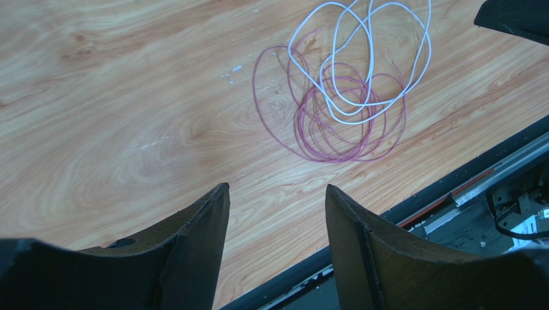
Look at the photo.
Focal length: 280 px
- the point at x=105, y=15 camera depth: 220 mm
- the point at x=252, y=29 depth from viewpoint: 253 mm
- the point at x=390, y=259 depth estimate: 63 mm
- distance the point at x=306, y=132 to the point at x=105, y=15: 199 mm
